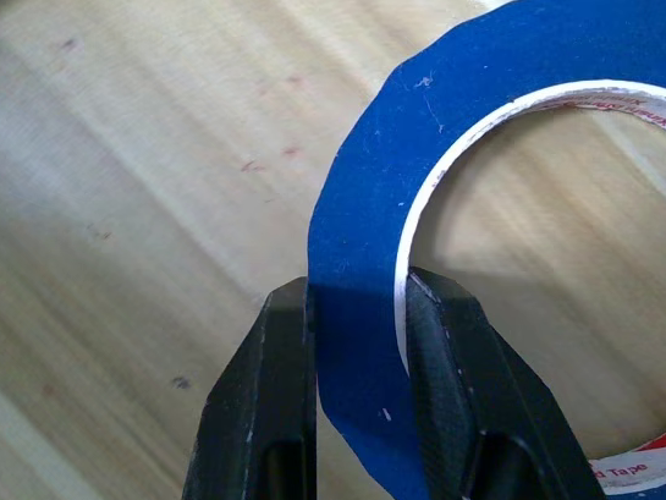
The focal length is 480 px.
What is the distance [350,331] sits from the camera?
95 millimetres

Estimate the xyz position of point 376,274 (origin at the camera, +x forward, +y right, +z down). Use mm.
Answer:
(96, 9, 5)

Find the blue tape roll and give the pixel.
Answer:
(563, 240)

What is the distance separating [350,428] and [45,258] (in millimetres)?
80

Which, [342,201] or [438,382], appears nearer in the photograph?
[438,382]

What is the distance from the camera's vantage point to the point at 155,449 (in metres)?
0.113

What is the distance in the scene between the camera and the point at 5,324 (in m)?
0.111

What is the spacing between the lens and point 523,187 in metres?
0.111

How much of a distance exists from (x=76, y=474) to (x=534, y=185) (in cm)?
12.7

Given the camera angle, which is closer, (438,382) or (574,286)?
(438,382)

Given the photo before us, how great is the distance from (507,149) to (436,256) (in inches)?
1.14

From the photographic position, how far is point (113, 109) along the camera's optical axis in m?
0.111

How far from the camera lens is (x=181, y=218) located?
0.365ft

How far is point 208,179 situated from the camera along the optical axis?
11.1 cm

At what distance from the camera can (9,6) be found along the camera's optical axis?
108 millimetres

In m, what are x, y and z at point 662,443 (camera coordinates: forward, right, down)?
(0.105, 0.070, 0.041)

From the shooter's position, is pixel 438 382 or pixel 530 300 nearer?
pixel 438 382

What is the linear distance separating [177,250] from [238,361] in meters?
0.046
